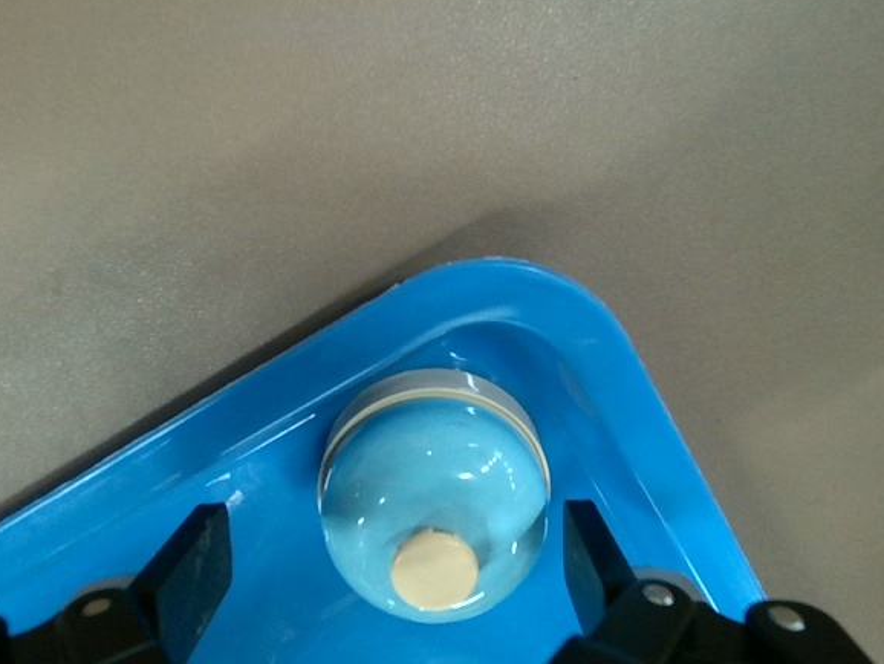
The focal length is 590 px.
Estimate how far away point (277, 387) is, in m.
0.135
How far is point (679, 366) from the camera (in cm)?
17.0
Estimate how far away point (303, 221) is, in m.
0.157
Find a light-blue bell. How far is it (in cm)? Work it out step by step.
Pixel: (432, 519)
Edges: (434, 369), (434, 623)
Size in the image = 623 - 369 = 254 px
Real size ~ 6.4 cm
Depth = focal length * real size / size in the image = 590 * 6.4 / 254 = 14.9 cm
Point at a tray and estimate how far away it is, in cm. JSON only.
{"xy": [554, 297], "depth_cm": 13.0}
